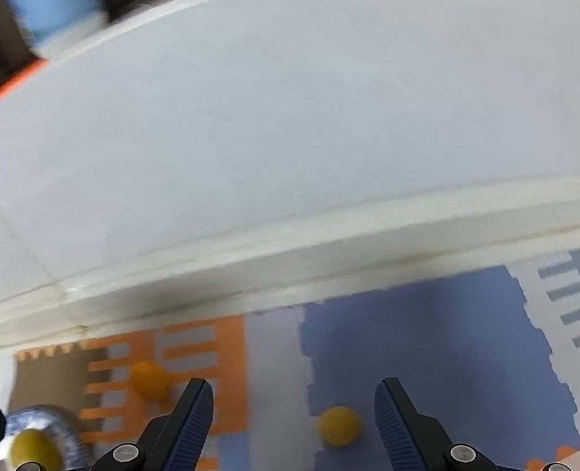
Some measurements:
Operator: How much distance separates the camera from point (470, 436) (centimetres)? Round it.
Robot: Roughly 18 centimetres.
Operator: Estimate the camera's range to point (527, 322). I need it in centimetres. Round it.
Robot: 23 centimetres.
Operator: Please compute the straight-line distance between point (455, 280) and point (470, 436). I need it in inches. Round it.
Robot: That's roughly 5 inches.
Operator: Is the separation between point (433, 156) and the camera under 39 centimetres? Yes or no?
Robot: Yes
